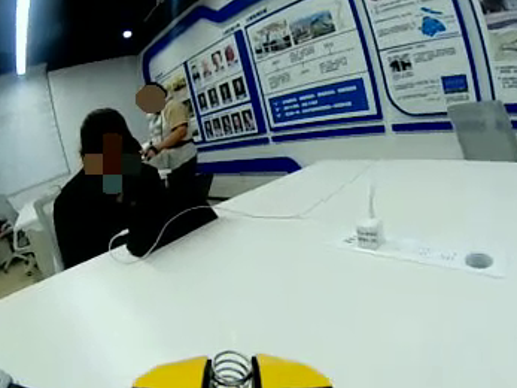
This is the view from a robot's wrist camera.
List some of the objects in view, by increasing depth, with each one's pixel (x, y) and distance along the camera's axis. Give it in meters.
1. white power adapter: [370, 235]; 0.426 m
2. gray office chair: [43, 208]; 1.176 m
3. blue and white poster: [219, 87]; 3.318 m

